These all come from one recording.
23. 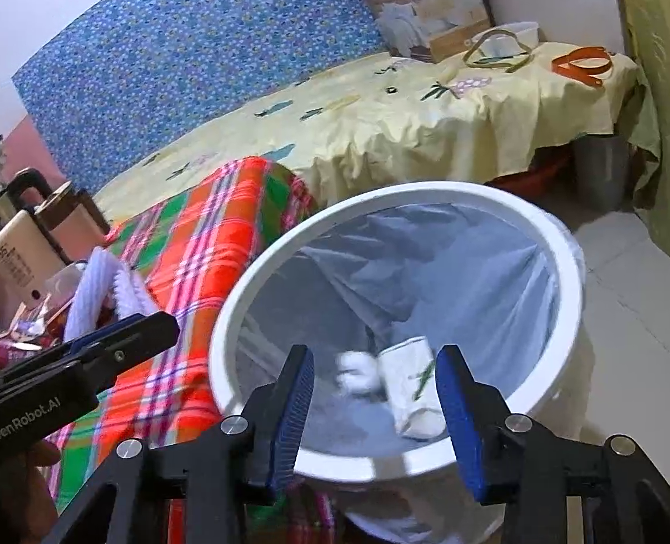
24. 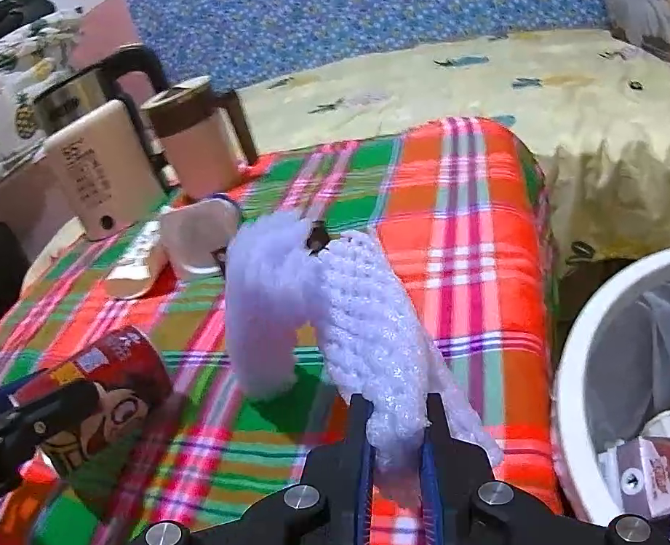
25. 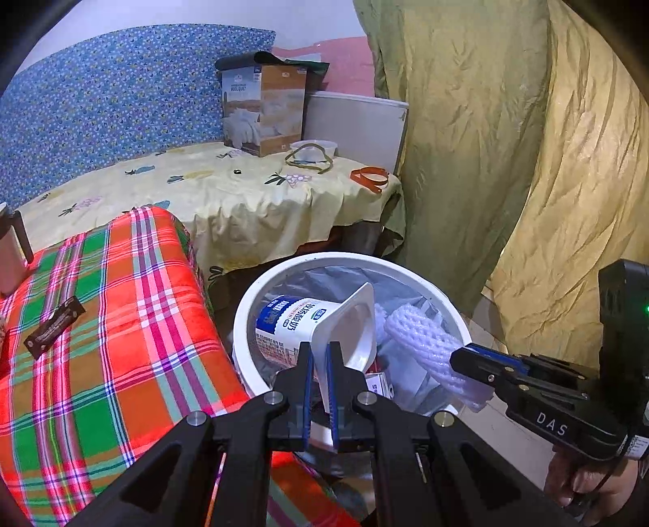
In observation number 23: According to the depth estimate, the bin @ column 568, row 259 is 17cm from the camera.
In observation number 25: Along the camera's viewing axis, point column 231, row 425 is 7cm out.
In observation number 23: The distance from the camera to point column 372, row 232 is 32cm.
